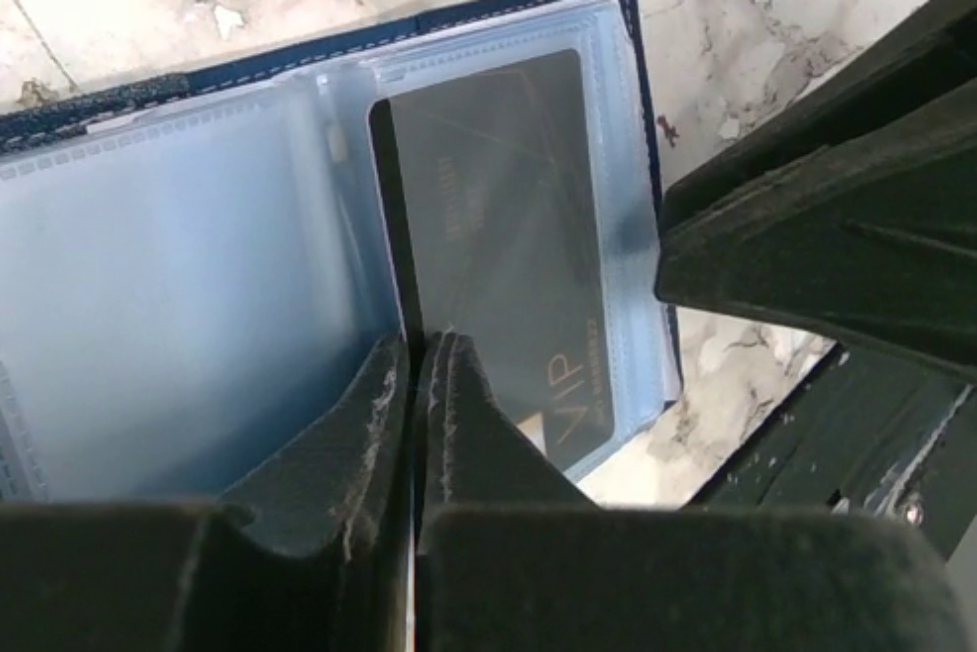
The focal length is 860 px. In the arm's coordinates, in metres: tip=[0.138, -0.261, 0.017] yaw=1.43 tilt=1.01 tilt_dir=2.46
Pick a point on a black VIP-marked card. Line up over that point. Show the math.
Black VIP-marked card: at (480, 137)
Spot straight below the gripper: (408, 350)
Gap right in the image ~ 0.013 m
Gap up in the image ~ 0.038 m
Image right, in the arm's axes = (cos(yaw), sin(yaw)) = (cos(1.43), sin(1.43)) = (0.140, 0.990)
Image up, in the arm's axes = (-sin(yaw), cos(yaw)) = (-0.990, 0.140)
Move = gap right * image right + gap up * image up = 0.013 * (0.140, 0.990) + 0.038 * (-0.990, 0.140) = (-0.036, 0.018) m
Goal = tip + move = (0.138, -0.261) + (-0.036, 0.018) = (0.102, -0.243) m
Distance to move = sqrt((-0.036)**2 + 0.018**2) = 0.040 m
Already lined up (within 0.02 m)? 0.040 >= 0.02, so no
